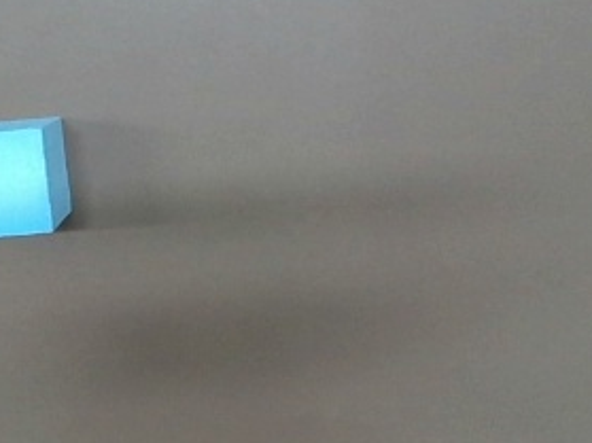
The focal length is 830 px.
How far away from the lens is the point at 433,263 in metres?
0.541

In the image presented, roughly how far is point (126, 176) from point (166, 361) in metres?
0.127

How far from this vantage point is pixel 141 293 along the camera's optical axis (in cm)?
53.0

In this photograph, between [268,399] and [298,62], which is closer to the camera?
[298,62]

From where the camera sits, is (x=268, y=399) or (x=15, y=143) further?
(x=268, y=399)

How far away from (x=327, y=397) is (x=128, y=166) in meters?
0.204

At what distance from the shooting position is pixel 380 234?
533mm

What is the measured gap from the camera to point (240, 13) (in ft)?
1.606

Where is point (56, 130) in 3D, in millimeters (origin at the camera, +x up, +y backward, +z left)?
(55, -482, 144)

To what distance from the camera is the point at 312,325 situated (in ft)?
1.787

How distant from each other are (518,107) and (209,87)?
19.1 centimetres

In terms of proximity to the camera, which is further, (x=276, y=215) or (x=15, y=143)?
(x=276, y=215)

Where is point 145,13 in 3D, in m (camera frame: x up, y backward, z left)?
(0.125, -0.485, 0.091)

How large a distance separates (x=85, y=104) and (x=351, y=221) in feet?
0.596

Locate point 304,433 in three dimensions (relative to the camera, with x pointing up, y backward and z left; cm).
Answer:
(-14.4, -56.4, -0.4)

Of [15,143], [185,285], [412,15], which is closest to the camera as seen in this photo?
[15,143]

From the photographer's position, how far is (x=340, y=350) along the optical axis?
551 mm

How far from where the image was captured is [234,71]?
1.634 ft

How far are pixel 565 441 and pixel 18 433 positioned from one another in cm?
37.3

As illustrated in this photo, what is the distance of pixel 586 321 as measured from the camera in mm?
559

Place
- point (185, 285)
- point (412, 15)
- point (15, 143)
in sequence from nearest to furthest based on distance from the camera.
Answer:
1. point (15, 143)
2. point (412, 15)
3. point (185, 285)

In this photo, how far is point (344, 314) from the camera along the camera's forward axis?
1.787ft

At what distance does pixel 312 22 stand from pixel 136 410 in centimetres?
28.0
